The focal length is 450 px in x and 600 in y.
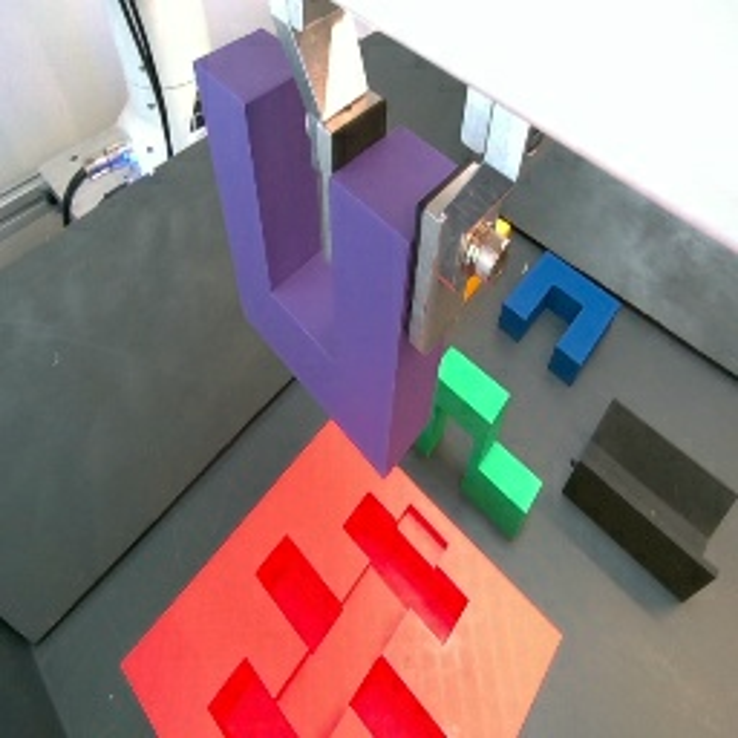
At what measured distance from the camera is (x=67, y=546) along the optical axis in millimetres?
384

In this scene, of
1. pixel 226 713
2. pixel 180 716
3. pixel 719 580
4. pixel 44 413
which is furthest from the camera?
pixel 719 580

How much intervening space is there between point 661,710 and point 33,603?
0.515m

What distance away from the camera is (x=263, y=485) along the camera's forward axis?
44.9cm

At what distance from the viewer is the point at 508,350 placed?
0.533 metres

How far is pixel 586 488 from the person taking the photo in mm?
418

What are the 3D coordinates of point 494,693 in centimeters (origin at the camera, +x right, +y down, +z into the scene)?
(9.4, 16.9, 31.4)

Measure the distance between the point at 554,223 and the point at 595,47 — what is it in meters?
0.592

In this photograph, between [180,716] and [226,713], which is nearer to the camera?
[180,716]

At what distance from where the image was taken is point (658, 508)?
0.430 meters

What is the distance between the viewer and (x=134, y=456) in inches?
16.23

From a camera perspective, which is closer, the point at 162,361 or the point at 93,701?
the point at 93,701

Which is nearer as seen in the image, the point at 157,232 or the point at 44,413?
the point at 44,413

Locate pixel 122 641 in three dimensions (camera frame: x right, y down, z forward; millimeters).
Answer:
(-201, 171, 379)

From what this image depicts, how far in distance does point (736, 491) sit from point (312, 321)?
479mm

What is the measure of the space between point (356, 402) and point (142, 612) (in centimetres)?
31.2

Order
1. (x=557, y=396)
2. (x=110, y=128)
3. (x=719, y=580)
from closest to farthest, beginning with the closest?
(x=719, y=580)
(x=557, y=396)
(x=110, y=128)

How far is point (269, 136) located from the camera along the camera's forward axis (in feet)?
0.551

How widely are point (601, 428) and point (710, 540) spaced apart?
120 millimetres

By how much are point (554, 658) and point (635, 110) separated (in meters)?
0.395

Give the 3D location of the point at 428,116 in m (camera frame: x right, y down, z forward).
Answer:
(0.090, -0.256, 0.600)

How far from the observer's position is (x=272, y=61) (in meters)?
0.167

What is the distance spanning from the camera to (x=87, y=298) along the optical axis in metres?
0.389
